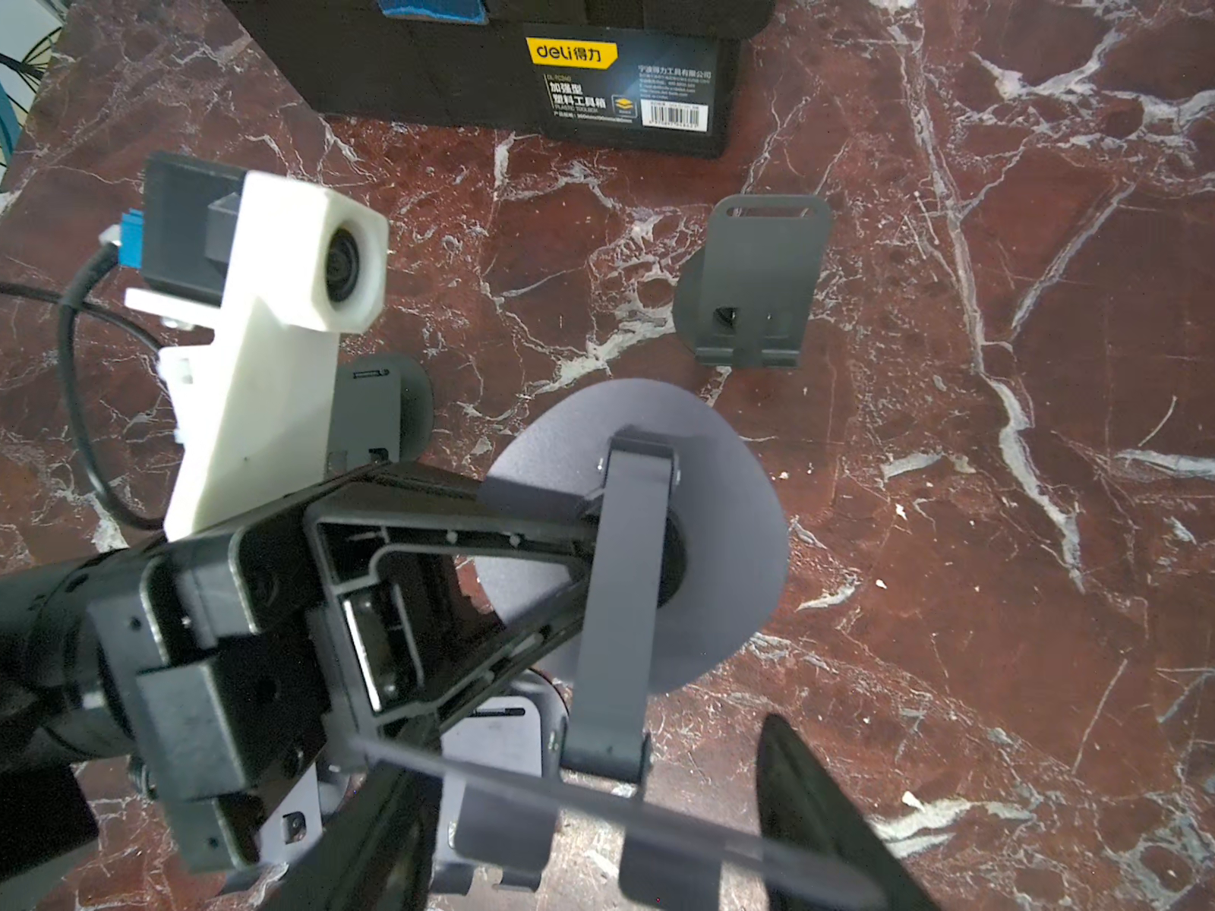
Could you tell me the width of the hinged bar? -> Roughly 15 millimetres
In terms of depth, which comes first from the camera: the open stand seen at <752, 284> or the grey phone stand seen at <731, 512>? -> The grey phone stand
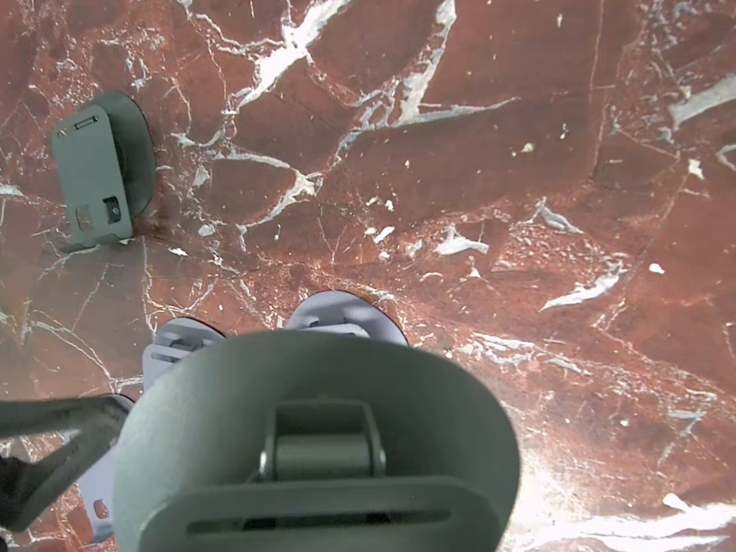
Could you tell me the width of the lone stand? -> Roughly 70 millimetres
